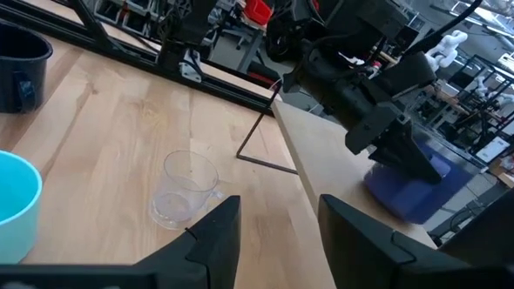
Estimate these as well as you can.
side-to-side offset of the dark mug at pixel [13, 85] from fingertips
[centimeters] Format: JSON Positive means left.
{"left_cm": 31.9}
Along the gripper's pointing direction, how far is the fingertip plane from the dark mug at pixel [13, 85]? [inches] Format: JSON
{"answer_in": 10.7}
